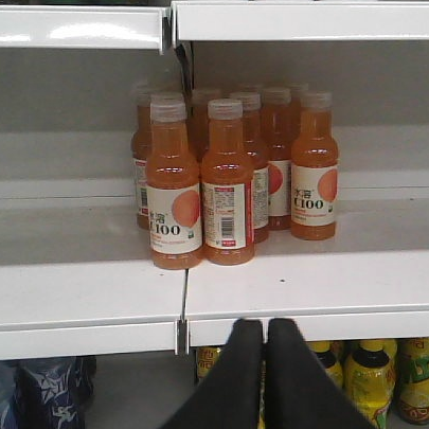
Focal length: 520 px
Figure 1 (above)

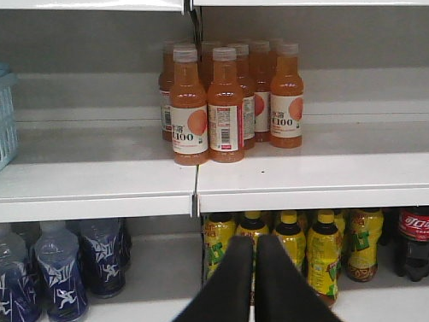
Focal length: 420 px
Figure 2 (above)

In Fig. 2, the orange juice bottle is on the right.
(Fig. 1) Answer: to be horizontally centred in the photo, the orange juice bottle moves left.
